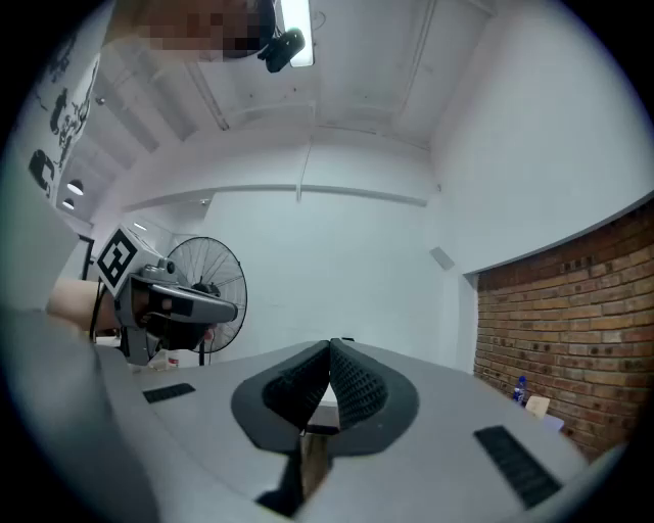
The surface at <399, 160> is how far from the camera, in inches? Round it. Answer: 59 inches
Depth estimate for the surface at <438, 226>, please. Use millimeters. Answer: 1278 millimeters
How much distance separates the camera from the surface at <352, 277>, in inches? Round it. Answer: 50 inches
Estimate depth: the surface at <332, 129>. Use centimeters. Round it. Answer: 167 centimeters
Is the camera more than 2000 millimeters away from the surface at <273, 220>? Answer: no
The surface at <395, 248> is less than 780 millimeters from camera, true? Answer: no
